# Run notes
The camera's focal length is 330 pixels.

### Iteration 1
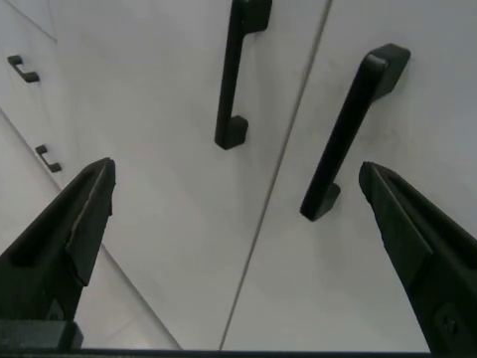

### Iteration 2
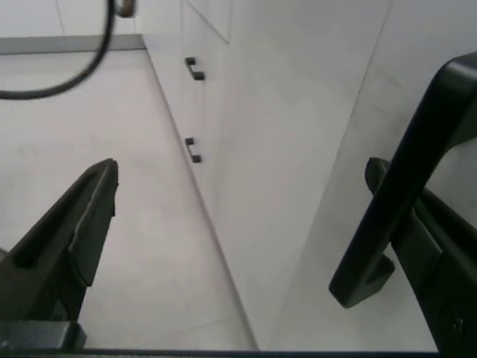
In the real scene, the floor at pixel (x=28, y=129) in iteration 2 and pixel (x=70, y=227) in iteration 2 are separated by 141.8 cm, point to point.
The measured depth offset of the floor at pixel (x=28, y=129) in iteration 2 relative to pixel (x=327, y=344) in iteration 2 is 87.5 cm.
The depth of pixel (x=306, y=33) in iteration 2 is 35.0 cm.
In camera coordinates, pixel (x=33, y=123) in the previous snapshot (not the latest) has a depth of 76.0 cm.
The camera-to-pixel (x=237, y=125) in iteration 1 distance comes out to 23.1 cm.
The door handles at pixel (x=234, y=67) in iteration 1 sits 19.7 cm from the camera.
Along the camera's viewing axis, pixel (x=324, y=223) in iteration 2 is 34.7 cm out.
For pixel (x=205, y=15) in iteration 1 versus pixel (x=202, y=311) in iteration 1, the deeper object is pixel (x=202, y=311) in iteration 1.
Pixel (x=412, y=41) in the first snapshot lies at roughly 14.7 cm from the camera.
